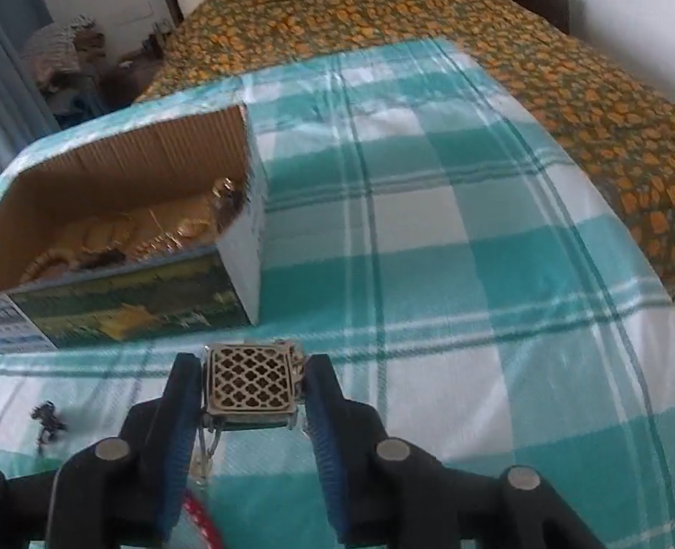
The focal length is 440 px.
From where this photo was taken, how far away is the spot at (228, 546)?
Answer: 21.0 cm
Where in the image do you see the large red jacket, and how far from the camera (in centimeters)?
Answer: no large red jacket in view
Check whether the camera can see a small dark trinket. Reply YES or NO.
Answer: YES
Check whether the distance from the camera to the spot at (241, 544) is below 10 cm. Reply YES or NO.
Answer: NO
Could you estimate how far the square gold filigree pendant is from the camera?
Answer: 11.9 cm
